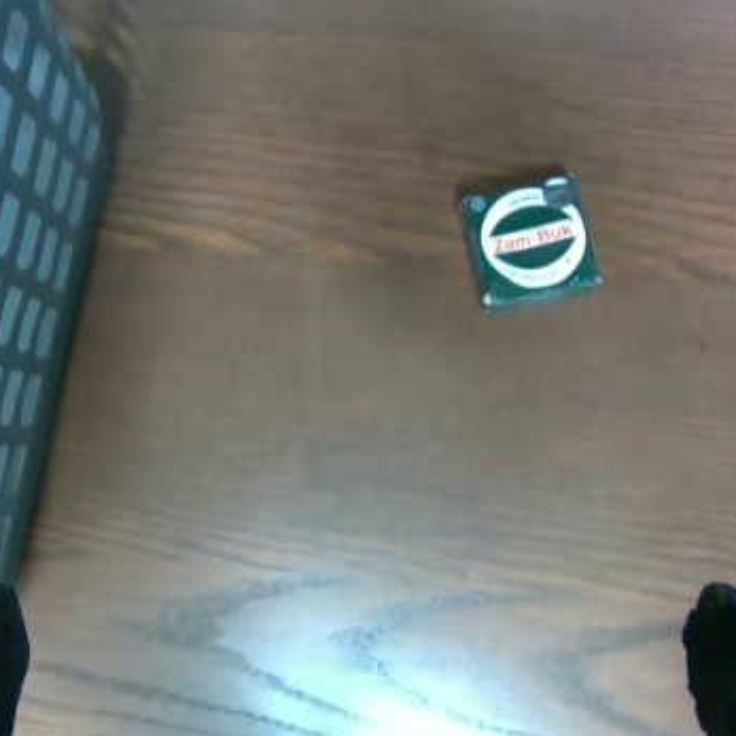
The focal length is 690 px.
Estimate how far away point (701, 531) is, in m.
0.37
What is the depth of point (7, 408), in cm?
33.2
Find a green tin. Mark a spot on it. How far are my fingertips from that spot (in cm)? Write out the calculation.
Where the fingertips would meet: pixel (342, 625), depth ≈ 9.5 cm
Green tin: pixel (524, 228), depth ≈ 37.6 cm
Ahead = object depth - fingertip depth = 37.6 - 9.5 = 28.1 cm
Right of the fingertips ≈ 9.7 cm
Down from the fingertips ≈ -11.7 cm
Total distance = sqrt(ahead^2 + right^2 + down^2) = sqrt(28.1^2 + 9.7^2 + (-11.7)^2) = 31.9 cm
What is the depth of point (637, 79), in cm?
40.7
